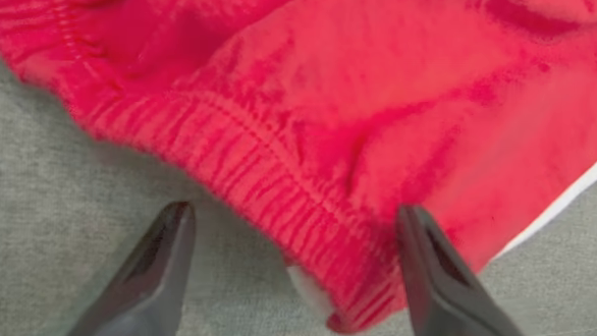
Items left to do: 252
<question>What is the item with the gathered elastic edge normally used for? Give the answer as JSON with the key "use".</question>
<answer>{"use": "wearing as clothing"}</answer>
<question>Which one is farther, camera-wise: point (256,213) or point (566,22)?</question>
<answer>Point (566,22)</answer>
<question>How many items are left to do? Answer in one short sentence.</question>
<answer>There are 252 items left to do.</answer>
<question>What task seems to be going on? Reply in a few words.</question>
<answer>Handling or folding clothing.</answer>
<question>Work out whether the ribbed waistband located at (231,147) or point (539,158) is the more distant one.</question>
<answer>Point (539,158)</answer>
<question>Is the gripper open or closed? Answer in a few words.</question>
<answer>It is open.</answer>
